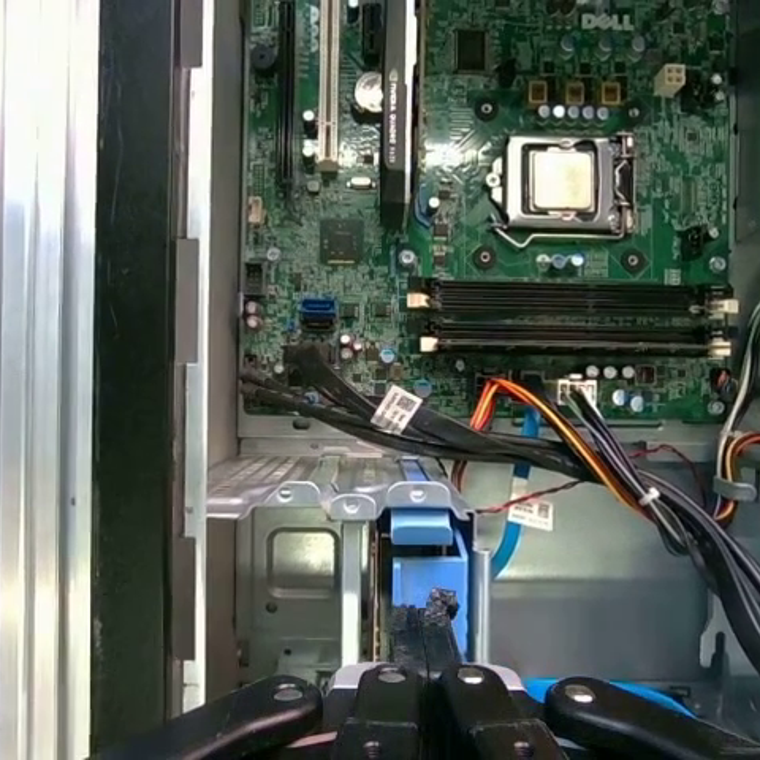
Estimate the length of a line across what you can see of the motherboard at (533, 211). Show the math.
Physical size ≈ 24.4 cm
Edges: (246, 211), (729, 211)
Size in pixels = 729 − 246 = 483 px
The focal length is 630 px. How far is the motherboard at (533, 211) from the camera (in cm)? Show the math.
Distance = focal length × physical size / size in pixels = 630 × 24.4 / 483 = 31.8 cm
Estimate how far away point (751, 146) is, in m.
0.317
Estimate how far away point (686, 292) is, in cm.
31.0
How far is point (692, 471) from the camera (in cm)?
32.3
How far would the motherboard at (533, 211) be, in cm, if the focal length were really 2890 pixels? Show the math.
Distance = focal length × physical size / size in pixels = 2890 × 24.4 / 483 = 146.0 cm
